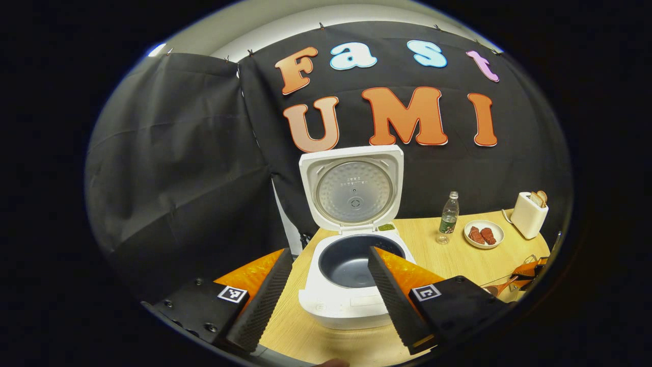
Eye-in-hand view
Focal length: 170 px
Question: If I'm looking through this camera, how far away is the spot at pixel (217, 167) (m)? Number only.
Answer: 0.680

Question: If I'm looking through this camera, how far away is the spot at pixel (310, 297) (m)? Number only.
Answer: 0.217

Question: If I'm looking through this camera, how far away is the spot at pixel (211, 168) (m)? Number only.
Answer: 0.645

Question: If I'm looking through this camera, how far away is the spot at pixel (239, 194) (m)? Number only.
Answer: 0.798

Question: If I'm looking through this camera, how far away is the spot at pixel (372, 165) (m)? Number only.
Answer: 0.356

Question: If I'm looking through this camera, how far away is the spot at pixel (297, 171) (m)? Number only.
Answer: 1.067

